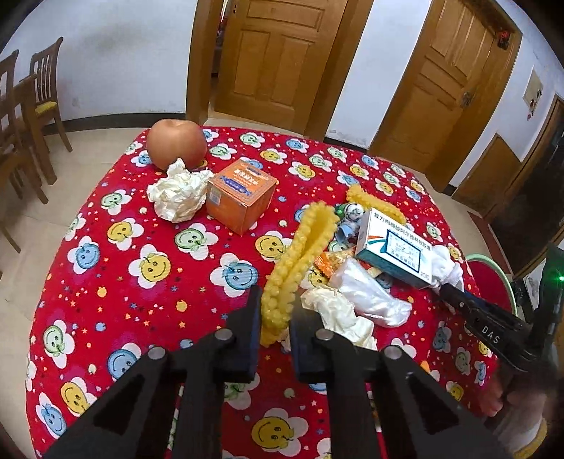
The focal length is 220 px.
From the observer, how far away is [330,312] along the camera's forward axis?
12.7cm

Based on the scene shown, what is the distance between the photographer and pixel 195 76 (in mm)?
1069

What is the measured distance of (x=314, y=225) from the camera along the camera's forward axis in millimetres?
127

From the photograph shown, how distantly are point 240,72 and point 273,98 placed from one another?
0.341 m

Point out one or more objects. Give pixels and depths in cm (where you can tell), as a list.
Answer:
- red flowered worktop (143, 285): 14.7 cm
- yellow foam net (298, 249)

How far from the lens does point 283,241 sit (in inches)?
8.24

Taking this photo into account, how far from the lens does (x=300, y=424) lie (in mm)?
108

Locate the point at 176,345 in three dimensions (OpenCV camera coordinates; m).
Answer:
(-0.074, 0.081, 0.127)

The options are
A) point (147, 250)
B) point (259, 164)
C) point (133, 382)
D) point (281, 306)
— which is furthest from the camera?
point (259, 164)

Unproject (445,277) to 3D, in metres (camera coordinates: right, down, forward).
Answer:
(0.179, 0.051, 0.189)

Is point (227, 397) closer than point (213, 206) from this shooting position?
Yes

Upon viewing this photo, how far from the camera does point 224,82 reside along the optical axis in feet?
4.603

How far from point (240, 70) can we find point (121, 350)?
1767 mm

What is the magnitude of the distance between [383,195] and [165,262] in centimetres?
30.3

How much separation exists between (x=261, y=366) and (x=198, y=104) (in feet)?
5.119

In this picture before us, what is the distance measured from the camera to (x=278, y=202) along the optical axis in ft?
0.799

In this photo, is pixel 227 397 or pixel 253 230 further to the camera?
pixel 253 230

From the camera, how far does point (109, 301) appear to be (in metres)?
0.128
